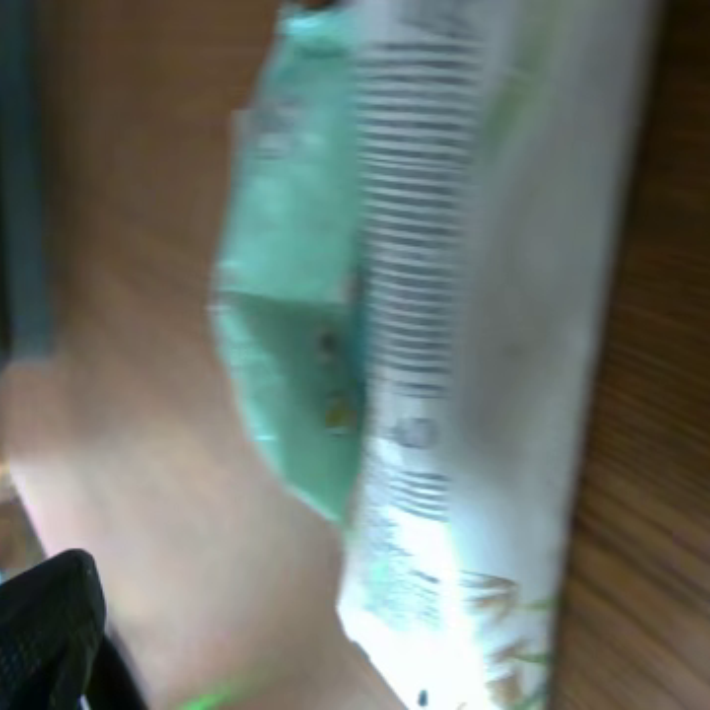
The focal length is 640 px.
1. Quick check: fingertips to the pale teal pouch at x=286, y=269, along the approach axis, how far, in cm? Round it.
~7 centimeters
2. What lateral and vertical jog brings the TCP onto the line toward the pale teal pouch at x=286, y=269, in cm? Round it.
left 3 centimeters, up 3 centimeters
